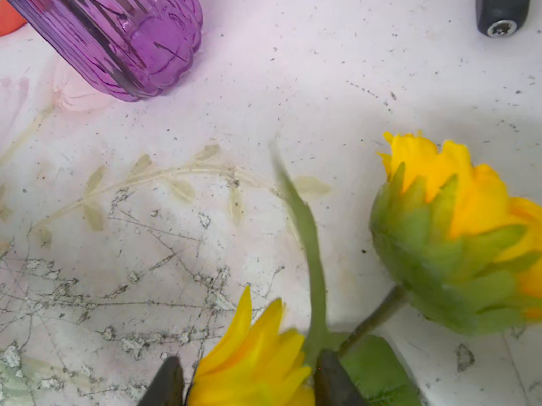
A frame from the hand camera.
distance from camera to the spot at pixel (11, 394):
24 cm
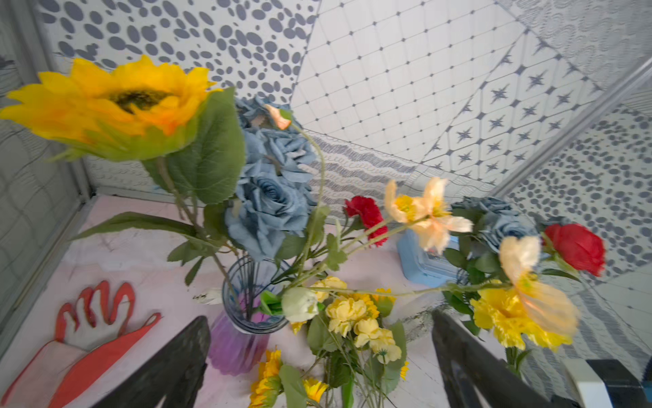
distance from camera to the spot at pixel (195, 209):
19 cm
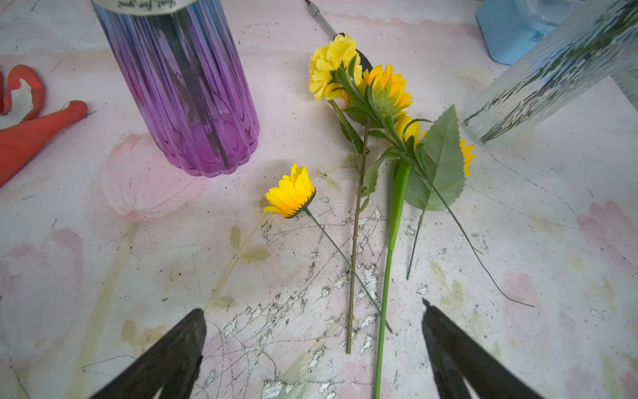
distance from camera to the spot at pixel (479, 253):
28 cm
